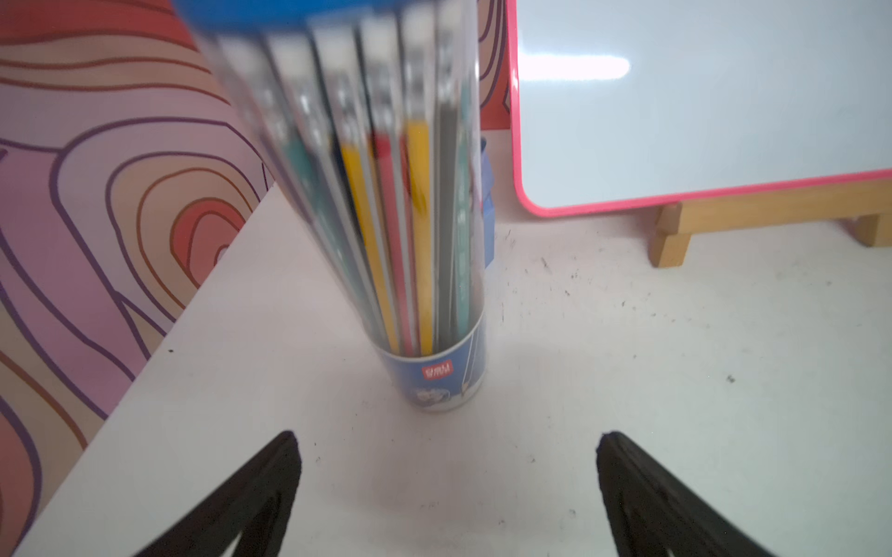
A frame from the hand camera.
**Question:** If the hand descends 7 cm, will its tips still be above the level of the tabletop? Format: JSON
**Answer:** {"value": true}

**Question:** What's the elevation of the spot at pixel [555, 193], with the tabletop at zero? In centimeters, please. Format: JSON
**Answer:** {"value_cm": 6.1}

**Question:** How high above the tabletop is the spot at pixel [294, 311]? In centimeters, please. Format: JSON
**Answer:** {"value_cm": 0.0}

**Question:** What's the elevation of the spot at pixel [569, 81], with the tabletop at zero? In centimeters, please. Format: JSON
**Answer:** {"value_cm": 11.5}

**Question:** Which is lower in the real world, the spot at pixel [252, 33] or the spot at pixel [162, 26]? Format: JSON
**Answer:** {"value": "spot at pixel [162, 26]"}

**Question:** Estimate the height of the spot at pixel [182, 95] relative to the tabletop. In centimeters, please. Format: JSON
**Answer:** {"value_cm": 9.5}

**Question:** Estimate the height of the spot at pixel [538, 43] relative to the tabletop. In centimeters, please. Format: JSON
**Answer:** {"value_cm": 13.3}

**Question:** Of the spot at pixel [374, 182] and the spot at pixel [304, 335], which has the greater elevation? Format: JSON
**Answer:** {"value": "spot at pixel [374, 182]"}

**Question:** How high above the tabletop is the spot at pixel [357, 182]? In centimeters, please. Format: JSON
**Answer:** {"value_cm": 15.8}

